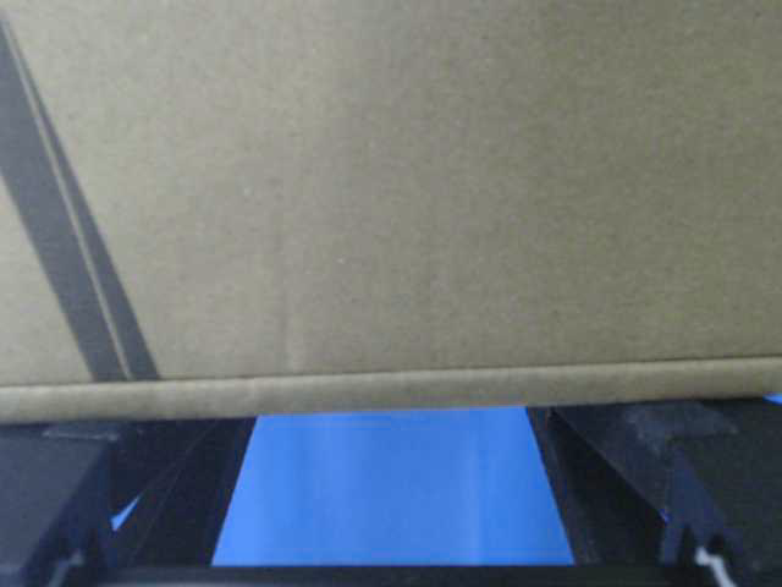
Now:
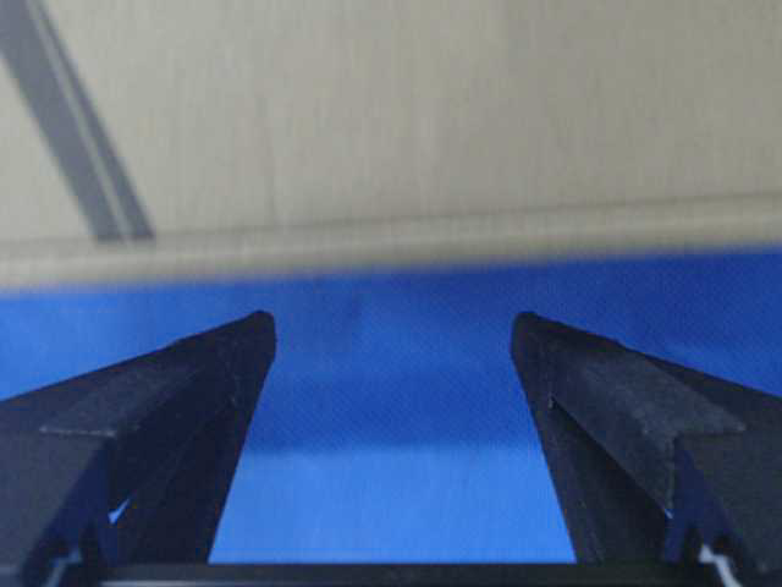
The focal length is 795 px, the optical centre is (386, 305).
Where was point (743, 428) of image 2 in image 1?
on the gripper
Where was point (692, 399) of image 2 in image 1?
on the gripper
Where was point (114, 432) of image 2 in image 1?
on the gripper
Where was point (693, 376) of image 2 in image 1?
on the gripper
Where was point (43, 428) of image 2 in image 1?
on the gripper
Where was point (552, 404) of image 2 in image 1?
on the gripper
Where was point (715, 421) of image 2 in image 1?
on the gripper
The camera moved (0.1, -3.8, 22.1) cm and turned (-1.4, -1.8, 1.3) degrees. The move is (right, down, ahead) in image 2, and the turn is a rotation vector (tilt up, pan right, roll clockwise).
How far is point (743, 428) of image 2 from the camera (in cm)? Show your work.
Match in image 1: it moves with the camera, so can't triangulate
Depth ≈ 9.1 cm
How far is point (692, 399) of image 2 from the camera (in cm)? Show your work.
Match in image 1: it moves with the camera, so can't triangulate
Depth ≈ 10.0 cm
